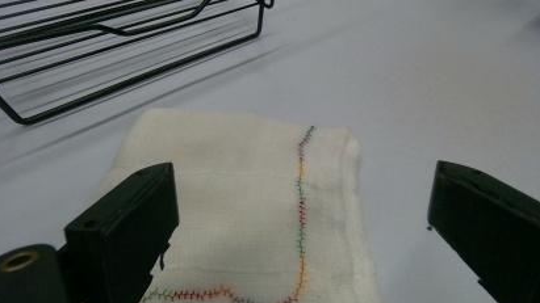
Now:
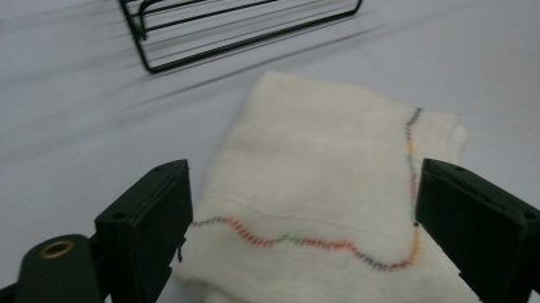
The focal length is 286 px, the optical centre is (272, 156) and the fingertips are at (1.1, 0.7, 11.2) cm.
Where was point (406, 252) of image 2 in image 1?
[291, 288]
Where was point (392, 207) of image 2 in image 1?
[276, 240]
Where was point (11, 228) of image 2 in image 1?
out of view
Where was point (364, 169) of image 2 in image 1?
[249, 202]
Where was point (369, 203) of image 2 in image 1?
[252, 239]
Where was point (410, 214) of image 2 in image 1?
[298, 243]
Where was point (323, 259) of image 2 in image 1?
out of view
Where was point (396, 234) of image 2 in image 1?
[280, 269]
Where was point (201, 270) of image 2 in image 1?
out of view
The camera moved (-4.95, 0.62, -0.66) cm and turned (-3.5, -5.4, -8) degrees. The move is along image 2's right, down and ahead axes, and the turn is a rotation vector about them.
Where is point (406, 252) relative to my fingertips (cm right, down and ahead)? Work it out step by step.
Same point in image 1: (291, 288)
Lens distortion: small
With the camera's turn undone = (291, 288) rotated by (3.5, 5.4, 8) degrees = (300, 271)
Parallax in x = 300 - 406 = -106 px
Pixels from centre = 300 - 272 = 28 px
Depth = (focal length × move right - pixels from centre × move ahead) / parallax = (286 × (-4.95) - 28 × (-0.66)) / (-106) = (-1415.7 - (-18.48)) / (-106) = -1397.22 / (-106) = 13.2 cm
Right of the camera = (x - centre x) × depth / focal length = (406 - 272) × 13.2 / 286 = 6.2 cm
Down from the camera = (y - centre y) × depth / focal length = (252 - 156) × 13.2 / 286 = 4.4 cm
Offset = (right, down, depth) - fingertips = (6.2, 4.4, 13.2) - (1.1, 0.7, 11.2) = (5.1, 3.7, 2.0) cm
Would the fingertips close on that exact spot? no
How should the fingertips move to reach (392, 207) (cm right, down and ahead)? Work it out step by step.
Same point in image 1: (276, 240)
Lens distortion: small
With the camera's turn undone = (276, 240) rotated by (3.5, 5.4, 8) degrees = (292, 223)
Parallax in x = 292 - 392 = -100 px
Pixels from centre = 292 - 272 = 20 px
Depth = (focal length × move right - pixels from centre × move ahead) / parallax = (286 × (-4.95) - 20 × (-0.66)) / (-100) = (-1415.7 - (-13.2)) / (-100) = -1402.5 / (-100) = 14.0 cm
Right of the camera = (x - centre x) × depth / focal length = (392 - 272) × 14.0 / 286 = 5.9 cm
Down from the camera = (y - centre y) × depth / focal length = (207 - 156) × 14.0 / 286 = 2.5 cm
Offset = (right, down, depth) - fingertips = (5.9, 2.5, 14.0) - (1.1, 0.7, 11.2) = (4.8, 1.8, 2.8) cm
Would the fingertips close on that exact spot? no
